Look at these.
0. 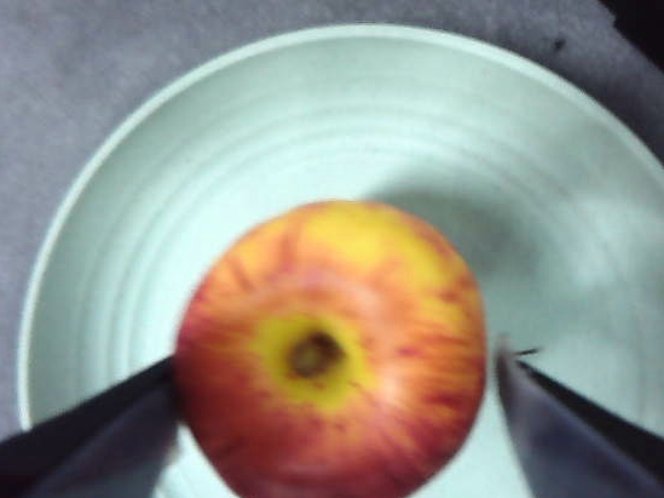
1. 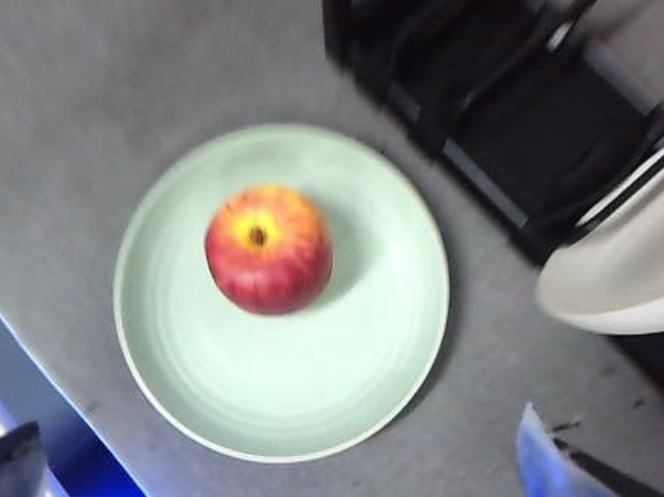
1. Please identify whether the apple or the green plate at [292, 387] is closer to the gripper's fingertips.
the apple
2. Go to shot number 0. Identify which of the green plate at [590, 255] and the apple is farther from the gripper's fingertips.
the green plate
